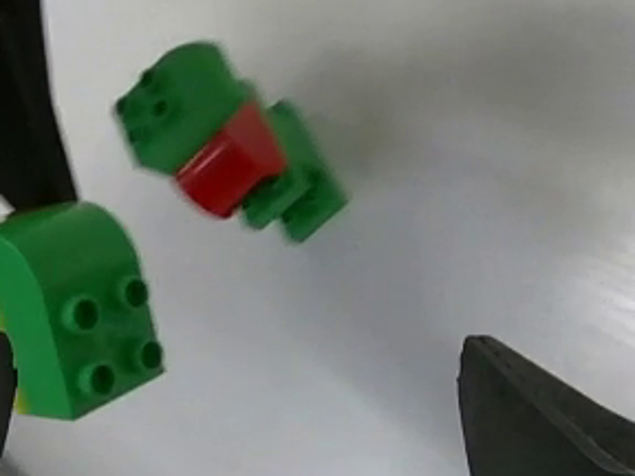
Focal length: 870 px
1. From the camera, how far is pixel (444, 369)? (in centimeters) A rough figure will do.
Close to 34 centimeters.
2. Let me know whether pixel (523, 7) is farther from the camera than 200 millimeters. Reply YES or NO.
YES
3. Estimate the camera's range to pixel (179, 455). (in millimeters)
Close to 416 millimeters.
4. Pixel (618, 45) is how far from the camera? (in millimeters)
Close to 327 millimeters.
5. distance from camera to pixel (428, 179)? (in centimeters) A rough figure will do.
About 36 centimeters from the camera.
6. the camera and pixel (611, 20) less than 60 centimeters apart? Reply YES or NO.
YES
